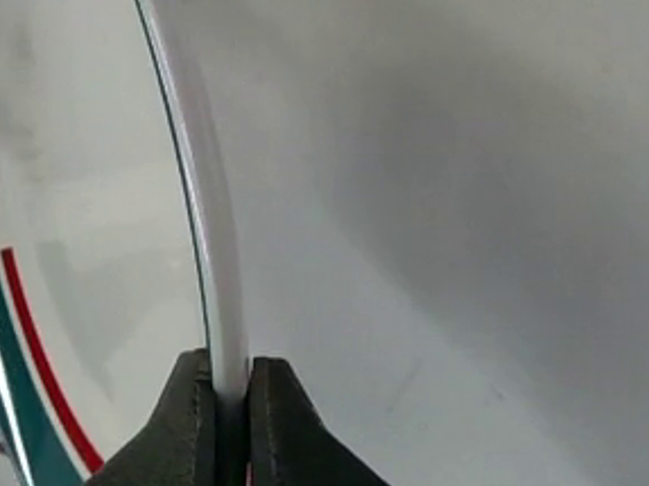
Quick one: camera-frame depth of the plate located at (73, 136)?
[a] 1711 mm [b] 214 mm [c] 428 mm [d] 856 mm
[b] 214 mm
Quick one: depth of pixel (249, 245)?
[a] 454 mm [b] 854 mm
[a] 454 mm
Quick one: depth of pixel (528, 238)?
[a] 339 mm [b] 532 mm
[a] 339 mm
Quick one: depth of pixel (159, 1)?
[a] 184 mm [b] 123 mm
[b] 123 mm
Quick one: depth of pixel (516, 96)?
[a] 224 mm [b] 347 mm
[b] 347 mm
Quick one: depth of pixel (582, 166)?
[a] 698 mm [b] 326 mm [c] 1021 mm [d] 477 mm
[b] 326 mm
